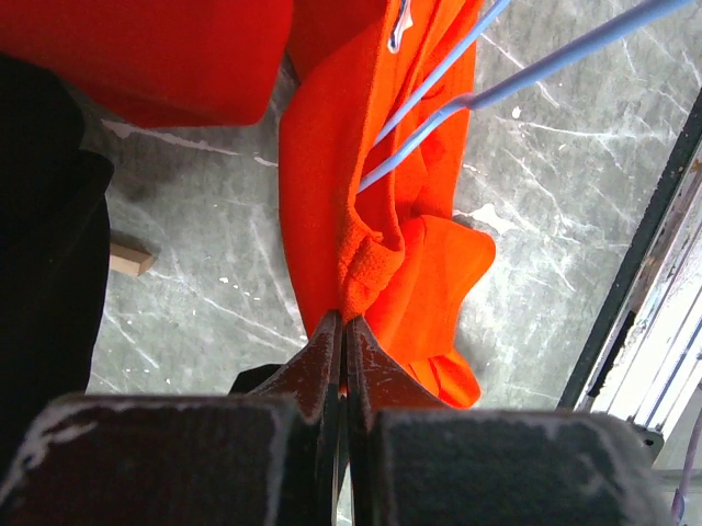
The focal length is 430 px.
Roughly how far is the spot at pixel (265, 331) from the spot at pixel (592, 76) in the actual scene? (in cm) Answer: 32.7
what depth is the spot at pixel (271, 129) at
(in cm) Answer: 32.1
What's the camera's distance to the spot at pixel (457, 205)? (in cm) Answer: 34.4
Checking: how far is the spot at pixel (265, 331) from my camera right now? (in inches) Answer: 14.4
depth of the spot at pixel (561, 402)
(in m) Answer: 0.408
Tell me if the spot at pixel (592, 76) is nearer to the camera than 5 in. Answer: no
